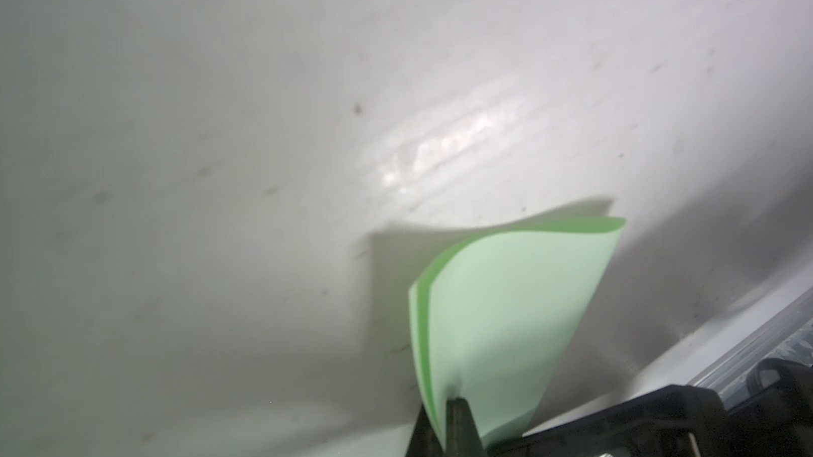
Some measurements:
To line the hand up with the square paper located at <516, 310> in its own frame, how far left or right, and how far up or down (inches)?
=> Right 0.7 in and up 1.1 in
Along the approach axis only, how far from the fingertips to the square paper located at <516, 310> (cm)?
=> 0.8 cm
